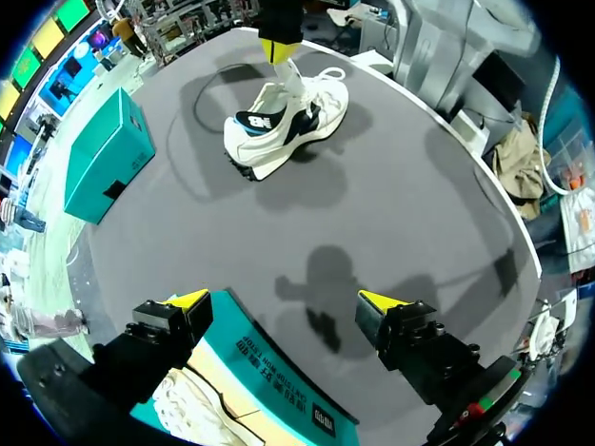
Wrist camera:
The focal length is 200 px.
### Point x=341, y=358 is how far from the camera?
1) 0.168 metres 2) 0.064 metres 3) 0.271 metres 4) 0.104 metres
3

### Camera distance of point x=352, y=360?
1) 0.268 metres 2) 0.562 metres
1

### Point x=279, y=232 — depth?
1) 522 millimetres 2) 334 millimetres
2

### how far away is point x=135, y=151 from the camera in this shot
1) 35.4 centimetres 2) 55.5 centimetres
1

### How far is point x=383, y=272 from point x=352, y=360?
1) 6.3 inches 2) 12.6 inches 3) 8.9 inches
1

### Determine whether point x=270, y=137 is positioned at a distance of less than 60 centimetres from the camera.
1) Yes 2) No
1

